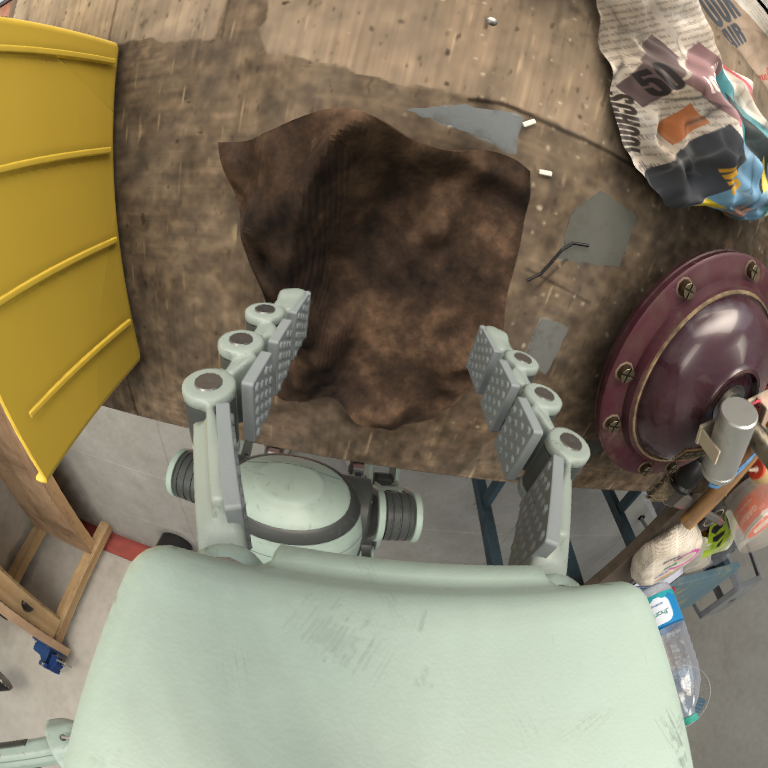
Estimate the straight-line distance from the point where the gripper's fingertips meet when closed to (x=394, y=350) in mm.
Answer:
78

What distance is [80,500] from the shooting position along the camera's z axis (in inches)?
61.46

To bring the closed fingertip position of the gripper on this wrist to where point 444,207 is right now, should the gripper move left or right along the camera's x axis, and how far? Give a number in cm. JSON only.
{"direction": "right", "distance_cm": 2.7}

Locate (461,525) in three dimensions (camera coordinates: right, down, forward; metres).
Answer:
(0.328, 0.598, 1.440)

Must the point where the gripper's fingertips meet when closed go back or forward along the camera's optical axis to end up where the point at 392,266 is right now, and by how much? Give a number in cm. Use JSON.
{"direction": "forward", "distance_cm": 4.6}

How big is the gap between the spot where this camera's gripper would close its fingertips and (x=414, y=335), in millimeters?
74

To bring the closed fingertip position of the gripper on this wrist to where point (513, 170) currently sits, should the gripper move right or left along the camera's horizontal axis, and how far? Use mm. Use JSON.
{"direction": "right", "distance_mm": 63}

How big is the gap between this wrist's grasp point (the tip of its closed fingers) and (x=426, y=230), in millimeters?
72

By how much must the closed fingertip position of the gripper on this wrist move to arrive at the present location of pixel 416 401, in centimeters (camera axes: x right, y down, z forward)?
(1.9, 2.8, 9.9)

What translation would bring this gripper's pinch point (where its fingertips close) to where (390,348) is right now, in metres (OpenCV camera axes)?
(0.001, -0.006, 0.077)

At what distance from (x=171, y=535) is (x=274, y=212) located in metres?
2.025

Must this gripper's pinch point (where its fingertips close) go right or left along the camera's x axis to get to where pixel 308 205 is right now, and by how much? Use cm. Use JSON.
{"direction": "left", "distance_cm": 3.4}

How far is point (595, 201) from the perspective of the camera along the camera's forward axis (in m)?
0.167

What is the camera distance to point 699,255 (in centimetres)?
15.2

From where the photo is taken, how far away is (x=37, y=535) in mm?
1380

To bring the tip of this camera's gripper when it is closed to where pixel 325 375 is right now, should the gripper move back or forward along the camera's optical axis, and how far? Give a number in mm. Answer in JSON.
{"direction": "forward", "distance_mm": 77}

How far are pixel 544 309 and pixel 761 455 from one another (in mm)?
173

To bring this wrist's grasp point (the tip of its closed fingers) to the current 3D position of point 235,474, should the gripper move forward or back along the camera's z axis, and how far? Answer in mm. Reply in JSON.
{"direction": "back", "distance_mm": 81}

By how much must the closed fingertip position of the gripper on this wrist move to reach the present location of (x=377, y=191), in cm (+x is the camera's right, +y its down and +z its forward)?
(-0.7, -7.9, 1.4)

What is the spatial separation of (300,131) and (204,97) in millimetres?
89
